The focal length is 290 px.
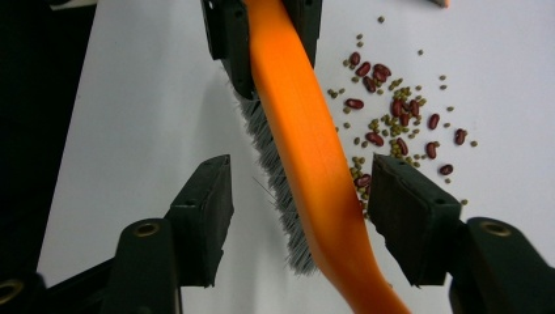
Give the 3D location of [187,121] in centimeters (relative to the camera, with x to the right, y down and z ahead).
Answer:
(-5.9, -2.4, 19.0)

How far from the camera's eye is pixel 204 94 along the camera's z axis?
0.20 m

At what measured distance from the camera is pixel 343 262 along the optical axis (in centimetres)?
8.0

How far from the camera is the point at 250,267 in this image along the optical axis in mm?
182

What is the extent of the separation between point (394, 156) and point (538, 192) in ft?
0.56

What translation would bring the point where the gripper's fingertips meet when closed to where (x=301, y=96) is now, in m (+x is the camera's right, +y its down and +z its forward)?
(-0.001, -0.025, -0.026)

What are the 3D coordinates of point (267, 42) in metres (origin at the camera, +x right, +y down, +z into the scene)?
(-0.003, -0.043, 0.107)

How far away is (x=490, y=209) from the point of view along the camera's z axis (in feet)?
0.83

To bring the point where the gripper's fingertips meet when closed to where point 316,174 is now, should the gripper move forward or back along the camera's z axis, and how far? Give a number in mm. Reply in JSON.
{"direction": "back", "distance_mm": 30}

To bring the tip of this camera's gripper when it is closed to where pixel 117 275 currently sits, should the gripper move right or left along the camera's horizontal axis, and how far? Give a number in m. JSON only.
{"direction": "left", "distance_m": 0.038}

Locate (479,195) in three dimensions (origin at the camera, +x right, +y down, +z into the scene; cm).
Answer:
(18.2, 3.5, 25.4)

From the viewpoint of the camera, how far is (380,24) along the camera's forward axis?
26.3 centimetres

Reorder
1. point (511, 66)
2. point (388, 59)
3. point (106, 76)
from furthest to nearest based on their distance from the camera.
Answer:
point (511, 66), point (388, 59), point (106, 76)

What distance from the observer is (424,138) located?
0.25m

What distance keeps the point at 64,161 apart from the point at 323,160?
0.16 m

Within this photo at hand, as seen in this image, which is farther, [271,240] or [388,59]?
[388,59]

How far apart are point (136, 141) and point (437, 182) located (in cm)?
23.6

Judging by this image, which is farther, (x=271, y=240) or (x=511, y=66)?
(x=511, y=66)

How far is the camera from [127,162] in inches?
6.80

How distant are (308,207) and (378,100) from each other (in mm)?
189

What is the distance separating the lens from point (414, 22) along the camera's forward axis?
0.28m

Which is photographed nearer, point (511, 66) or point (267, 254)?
point (267, 254)

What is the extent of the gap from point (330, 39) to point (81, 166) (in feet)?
0.67

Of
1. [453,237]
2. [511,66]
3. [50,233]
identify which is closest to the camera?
[453,237]

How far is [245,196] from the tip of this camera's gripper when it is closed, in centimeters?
8.6

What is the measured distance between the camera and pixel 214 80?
202 millimetres
